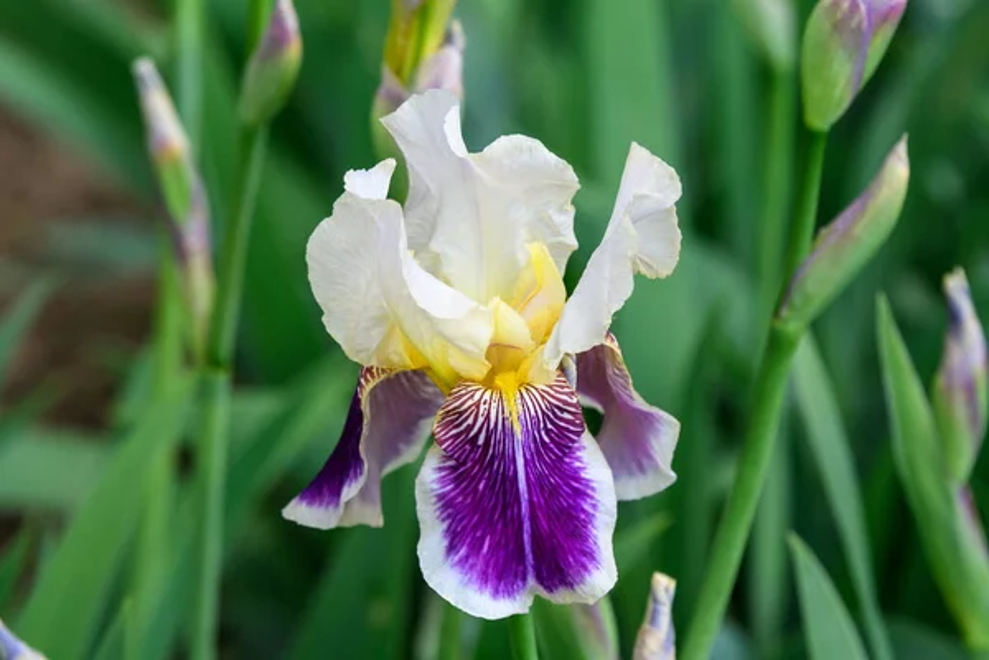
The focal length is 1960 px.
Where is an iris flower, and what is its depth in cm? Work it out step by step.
Position in the image: (492, 358)
Edges: (447, 91), (516, 611)
Apparent size = √((516 − 447)² + (611 − 91)²) = 525 px
True size ≈ 12.0 cm
Depth = focal length × true size ÷ apparent size = 1960 × 12.0 ÷ 525 = 44.8 cm
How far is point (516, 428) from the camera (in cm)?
44.0
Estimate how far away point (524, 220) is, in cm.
46.0
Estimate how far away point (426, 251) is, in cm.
46.5
